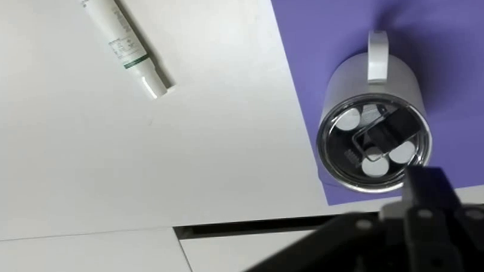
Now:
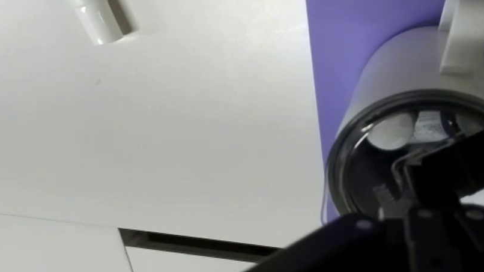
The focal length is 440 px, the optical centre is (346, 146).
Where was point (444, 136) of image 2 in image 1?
[379, 116]
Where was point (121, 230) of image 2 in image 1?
[174, 228]
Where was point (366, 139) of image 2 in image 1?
[335, 126]
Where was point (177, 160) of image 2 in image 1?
[211, 168]
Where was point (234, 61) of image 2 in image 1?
[243, 94]
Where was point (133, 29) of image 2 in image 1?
[172, 84]
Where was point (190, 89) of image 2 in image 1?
[215, 117]
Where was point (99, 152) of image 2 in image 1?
[154, 173]
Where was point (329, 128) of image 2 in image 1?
[312, 124]
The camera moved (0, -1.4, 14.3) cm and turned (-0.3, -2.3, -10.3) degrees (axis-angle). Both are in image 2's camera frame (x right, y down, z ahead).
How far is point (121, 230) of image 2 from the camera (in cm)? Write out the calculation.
Same point in image 1: (174, 228)
Lens distortion: small
With the camera's turn undone = (174, 228) rotated by (0.3, 2.3, 10.3) degrees = (183, 194)
Parallax in x = 183 - 121 = 62 px
Pixels from centre = 183 - 346 = -163 px
Depth = (focal length · move right - pixels from centre · move ahead) / parallax = (440 · 0 - (-163) · 14.3) / 62 = (0 - (-2330.9)) / 62 = 2330.9 / 62 = 37.6 cm
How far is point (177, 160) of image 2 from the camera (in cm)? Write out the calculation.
Same point in image 1: (211, 168)
Lens distortion: small
With the camera's turn undone = (211, 168) rotated by (0.3, 2.3, 10.3) degrees = (229, 143)
Parallax in x = 229 - 177 = 52 px
Pixels from centre = 229 - 346 = -117 px
Depth = (focal length · move right - pixels from centre · move ahead) / parallax = (440 · 0 - (-117) · 14.3) / 52 = (0 - (-1673.1)) / 52 = 1673.1 / 52 = 32.2 cm
